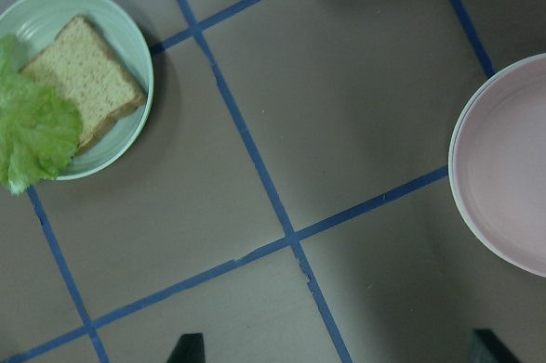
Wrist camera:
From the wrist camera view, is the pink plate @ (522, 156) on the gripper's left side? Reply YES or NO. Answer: NO.
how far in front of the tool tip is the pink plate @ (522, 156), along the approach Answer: Approx. 25.3 cm.
